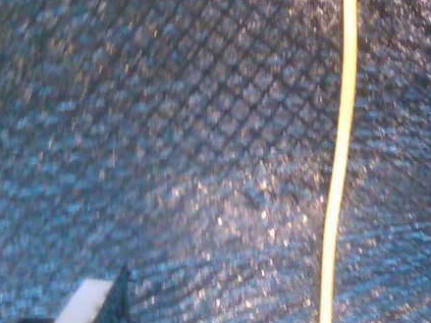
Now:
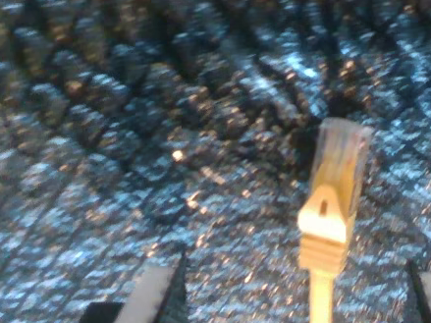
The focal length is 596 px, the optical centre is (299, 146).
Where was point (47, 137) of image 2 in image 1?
out of view
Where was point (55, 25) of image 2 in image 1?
out of view
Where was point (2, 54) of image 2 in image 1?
out of view
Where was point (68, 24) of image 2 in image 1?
out of view
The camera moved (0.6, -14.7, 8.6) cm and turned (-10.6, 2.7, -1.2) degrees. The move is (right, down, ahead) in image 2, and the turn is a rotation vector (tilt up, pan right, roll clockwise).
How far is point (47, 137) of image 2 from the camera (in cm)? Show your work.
Match in image 1: out of view, so can't triangulate
Estimated depth ≈ 13.8 cm
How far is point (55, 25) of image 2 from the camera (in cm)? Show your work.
Match in image 1: out of view, so can't triangulate
Estimated depth ≈ 12.7 cm
